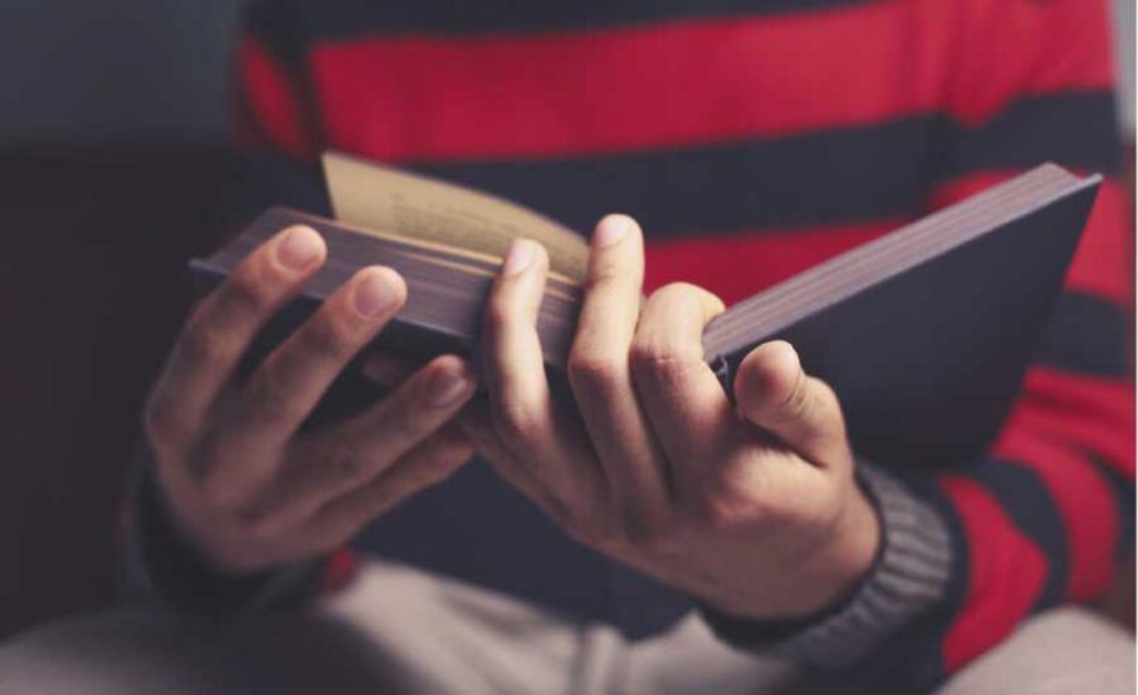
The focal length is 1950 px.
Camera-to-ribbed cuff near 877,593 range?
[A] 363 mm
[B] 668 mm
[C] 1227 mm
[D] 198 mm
B
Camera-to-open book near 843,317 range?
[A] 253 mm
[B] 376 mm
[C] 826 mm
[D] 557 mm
D
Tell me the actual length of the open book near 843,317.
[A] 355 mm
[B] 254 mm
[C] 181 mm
B
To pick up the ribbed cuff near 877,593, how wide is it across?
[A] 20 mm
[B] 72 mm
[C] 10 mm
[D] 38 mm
B
